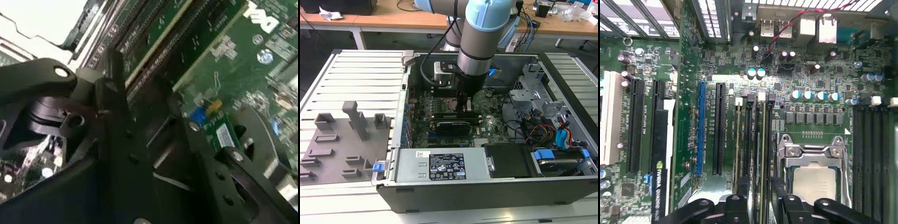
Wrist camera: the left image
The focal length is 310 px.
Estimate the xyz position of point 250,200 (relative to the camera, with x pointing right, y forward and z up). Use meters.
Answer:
(0.035, 0.114, -0.030)

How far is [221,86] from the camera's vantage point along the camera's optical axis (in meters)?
0.193

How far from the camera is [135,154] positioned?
0.088 meters

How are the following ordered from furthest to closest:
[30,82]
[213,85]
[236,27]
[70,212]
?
[213,85] > [236,27] > [30,82] > [70,212]

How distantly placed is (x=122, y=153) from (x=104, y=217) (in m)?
0.021

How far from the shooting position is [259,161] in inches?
5.67

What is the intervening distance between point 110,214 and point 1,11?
135 mm

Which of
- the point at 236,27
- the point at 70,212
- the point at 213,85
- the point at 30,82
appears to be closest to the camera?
the point at 70,212

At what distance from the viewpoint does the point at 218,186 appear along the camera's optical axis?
9.4cm

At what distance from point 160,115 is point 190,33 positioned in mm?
56

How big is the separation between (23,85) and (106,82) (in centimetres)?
3.5

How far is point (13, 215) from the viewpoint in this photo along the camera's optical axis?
0.203 feet

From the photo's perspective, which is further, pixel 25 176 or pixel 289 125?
pixel 25 176

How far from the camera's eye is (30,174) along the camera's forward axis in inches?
9.06

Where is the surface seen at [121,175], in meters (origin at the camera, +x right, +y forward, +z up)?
(-0.007, 0.078, -0.016)

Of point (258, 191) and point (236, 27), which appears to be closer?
point (258, 191)

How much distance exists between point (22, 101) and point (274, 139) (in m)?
0.111

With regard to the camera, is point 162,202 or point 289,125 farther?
point 289,125

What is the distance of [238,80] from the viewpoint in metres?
0.191

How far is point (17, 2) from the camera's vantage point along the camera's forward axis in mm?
153

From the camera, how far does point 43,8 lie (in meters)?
0.155

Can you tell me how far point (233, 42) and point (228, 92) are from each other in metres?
0.032

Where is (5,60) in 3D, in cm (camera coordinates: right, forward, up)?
(-8.6, 17.9, 3.1)
